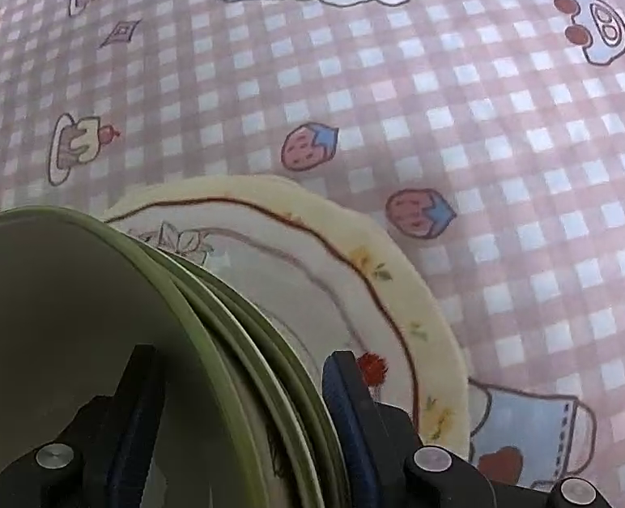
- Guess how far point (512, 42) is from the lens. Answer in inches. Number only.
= 9.9
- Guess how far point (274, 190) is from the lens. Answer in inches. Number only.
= 7.9
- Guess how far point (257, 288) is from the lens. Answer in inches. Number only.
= 7.5
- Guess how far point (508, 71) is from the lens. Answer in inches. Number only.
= 9.7
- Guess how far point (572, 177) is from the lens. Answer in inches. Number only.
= 8.8
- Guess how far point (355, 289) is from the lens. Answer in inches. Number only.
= 6.9
